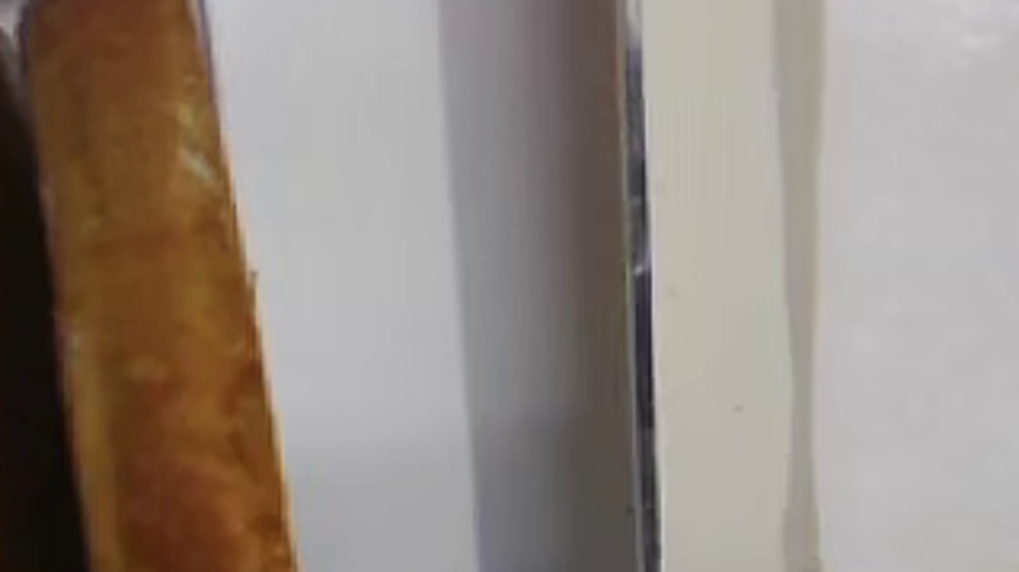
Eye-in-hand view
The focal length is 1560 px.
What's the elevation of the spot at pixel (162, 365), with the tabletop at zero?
About 99mm

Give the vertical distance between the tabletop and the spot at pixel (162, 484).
About 102mm

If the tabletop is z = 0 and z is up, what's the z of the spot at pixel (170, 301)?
About 96mm

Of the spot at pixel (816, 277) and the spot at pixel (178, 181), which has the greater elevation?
The spot at pixel (178, 181)

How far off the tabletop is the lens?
About 229mm

